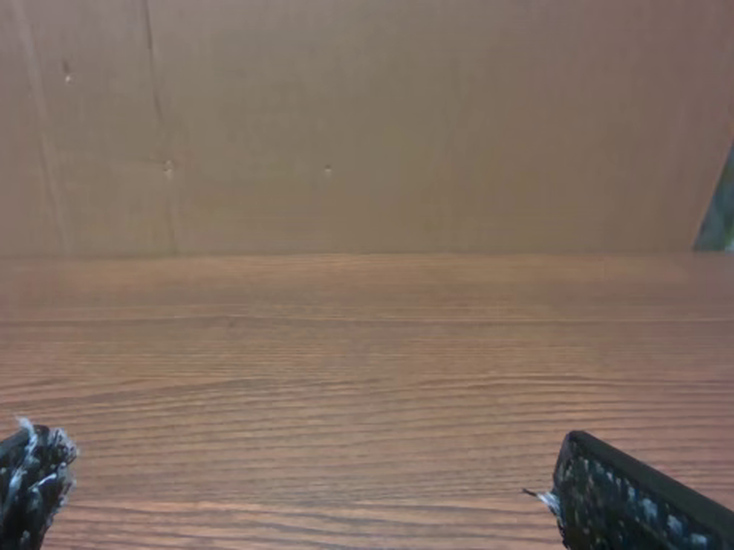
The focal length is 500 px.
the surface at <716, 260> to the surface at <390, 78> straight line ... 45.8 centimetres.
depth at the surface at <49, 32> ... 50.1 centimetres.
true distance the surface at <271, 31> to the surface at <176, 171> ... 19.5 centimetres.
the surface at <390, 78> distance from viewpoint ... 55.7 centimetres.
the surface at <271, 31> distance from viewpoint ... 52.5 centimetres.
the surface at <176, 171> vs the surface at <207, 407> farther ... The surface at <176, 171>.
